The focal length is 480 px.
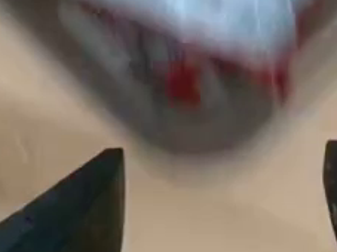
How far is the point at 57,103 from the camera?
225 millimetres

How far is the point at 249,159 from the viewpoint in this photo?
227 millimetres

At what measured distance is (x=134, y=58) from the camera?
0.730 feet

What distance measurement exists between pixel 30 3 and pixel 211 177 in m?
0.117

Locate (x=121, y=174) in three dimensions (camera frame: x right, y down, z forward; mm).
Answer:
(-9, 9, 93)

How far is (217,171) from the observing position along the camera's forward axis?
228 mm

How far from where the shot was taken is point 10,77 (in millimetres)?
224

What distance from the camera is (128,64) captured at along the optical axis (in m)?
0.223

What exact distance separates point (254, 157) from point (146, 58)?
6.9 cm

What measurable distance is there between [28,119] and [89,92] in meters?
0.031

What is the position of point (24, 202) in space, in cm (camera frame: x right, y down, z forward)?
(-6.7, 3.5, 22.9)

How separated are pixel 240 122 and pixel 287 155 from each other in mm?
27

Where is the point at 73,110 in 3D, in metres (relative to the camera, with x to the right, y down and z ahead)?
(-0.044, -0.008, 0.225)

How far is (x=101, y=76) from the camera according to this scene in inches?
8.80

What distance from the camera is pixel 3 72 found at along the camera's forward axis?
0.224 m

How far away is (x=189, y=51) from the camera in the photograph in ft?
0.725

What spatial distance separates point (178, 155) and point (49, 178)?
6.1cm

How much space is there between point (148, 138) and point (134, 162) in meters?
0.013
